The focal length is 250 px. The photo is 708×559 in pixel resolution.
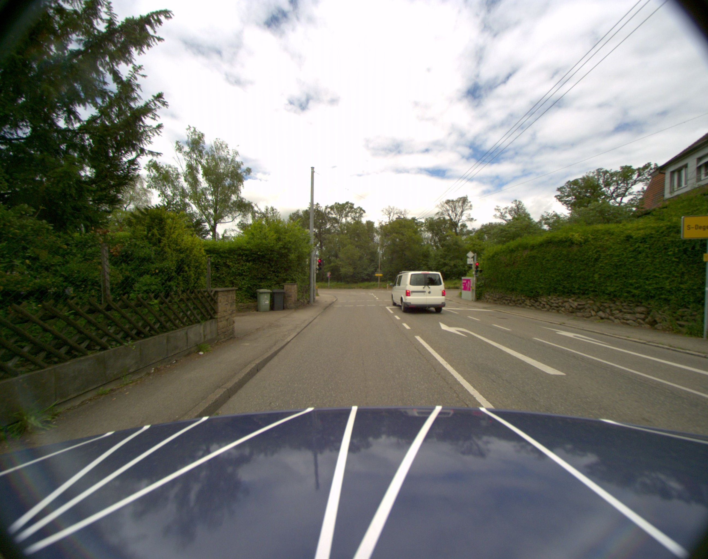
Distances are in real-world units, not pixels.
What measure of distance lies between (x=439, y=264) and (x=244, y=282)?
40029 millimetres

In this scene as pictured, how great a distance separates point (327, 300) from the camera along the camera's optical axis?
20223 mm

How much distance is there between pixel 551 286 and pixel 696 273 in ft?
16.7

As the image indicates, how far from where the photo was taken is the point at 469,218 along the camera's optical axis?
6539 cm

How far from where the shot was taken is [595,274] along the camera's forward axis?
9.61m

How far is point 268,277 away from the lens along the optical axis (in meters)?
12.3

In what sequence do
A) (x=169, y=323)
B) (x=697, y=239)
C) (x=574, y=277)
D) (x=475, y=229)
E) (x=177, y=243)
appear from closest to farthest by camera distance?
(x=169, y=323) → (x=177, y=243) → (x=697, y=239) → (x=574, y=277) → (x=475, y=229)

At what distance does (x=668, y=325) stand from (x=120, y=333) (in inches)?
518

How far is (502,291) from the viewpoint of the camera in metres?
16.4

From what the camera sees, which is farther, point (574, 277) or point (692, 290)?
point (574, 277)

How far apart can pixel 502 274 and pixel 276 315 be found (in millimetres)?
13701

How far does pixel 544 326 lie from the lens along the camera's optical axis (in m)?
9.55

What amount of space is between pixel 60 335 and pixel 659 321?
13.6 m

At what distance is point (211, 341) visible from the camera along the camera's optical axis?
17.8 ft

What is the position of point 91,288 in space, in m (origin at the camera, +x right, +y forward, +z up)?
(-3.35, 3.16, -0.08)

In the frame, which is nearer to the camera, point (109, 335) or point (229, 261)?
point (109, 335)

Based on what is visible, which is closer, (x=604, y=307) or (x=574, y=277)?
(x=604, y=307)

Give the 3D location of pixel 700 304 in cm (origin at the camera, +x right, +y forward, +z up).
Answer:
(945, 680, -60)

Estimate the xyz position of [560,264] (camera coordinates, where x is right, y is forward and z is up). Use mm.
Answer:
(9151, 11066, 784)

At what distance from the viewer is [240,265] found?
11474mm

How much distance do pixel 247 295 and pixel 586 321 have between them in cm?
1481

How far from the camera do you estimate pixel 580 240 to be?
9.98 m

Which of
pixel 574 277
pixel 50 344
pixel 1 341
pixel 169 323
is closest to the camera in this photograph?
pixel 1 341
